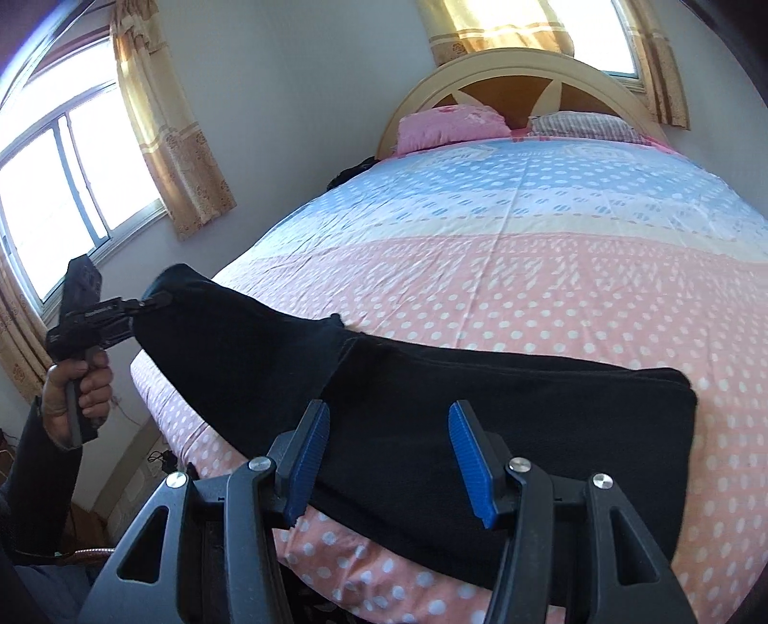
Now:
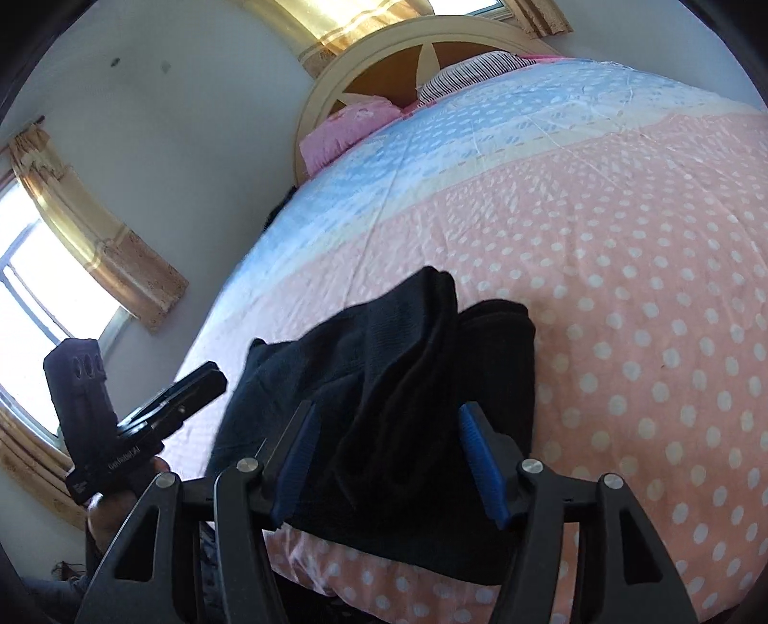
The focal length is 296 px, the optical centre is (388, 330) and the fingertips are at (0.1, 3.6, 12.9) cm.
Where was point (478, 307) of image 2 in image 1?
[661, 372]
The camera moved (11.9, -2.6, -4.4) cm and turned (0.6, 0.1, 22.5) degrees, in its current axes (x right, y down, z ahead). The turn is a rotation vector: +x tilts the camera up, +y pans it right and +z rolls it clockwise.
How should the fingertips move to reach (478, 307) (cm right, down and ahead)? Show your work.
Match in image 1: (661, 372)
Lens distortion: too large to triangulate
Depth by eye ≈ 15.9 cm
Right of the camera ≈ 5.0 cm
Down from the camera ≈ -1.3 cm
Offset = (right, down, depth) − fingertips = (5.0, -1.3, 15.9) − (0.1, 3.6, 12.9) = (4.9, -4.9, 3.0) cm
Between the fingers? no
